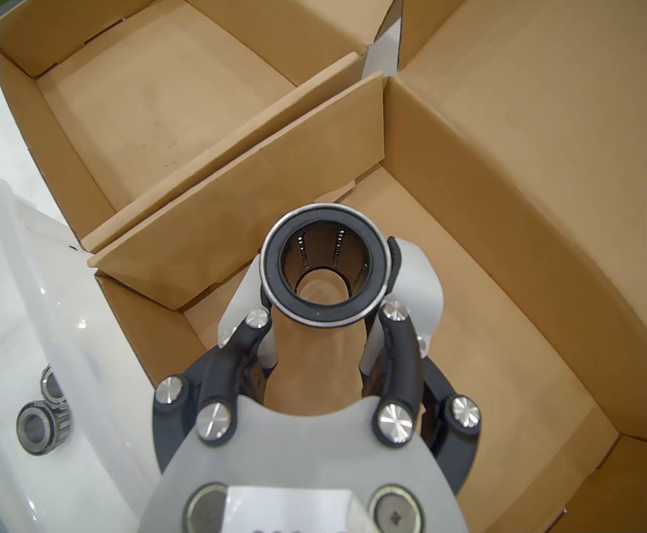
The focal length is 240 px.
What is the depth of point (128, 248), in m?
0.122
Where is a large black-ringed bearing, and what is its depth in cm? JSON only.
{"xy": [304, 237], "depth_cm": 10.5}
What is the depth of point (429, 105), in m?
0.132
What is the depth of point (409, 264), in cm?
9.6
